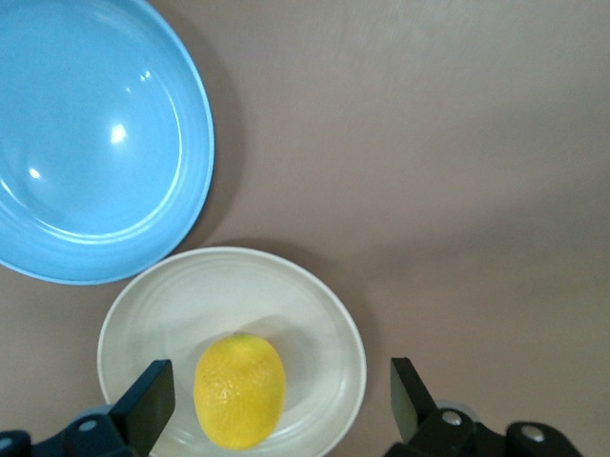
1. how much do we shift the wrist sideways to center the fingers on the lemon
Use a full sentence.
Compared with the fingertips, the lemon sits off to the side by 3.2 centimeters left.
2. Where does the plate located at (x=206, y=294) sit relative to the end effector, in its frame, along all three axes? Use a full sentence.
The end effector reaches the plate located at (x=206, y=294) with its fingertips after moving 6.1 centimeters left, 0.1 centimeters up and 10.4 centimeters forward.
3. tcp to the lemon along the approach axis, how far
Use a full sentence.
The fingertips would come level with the lemon after a forward move of 7.1 centimeters.
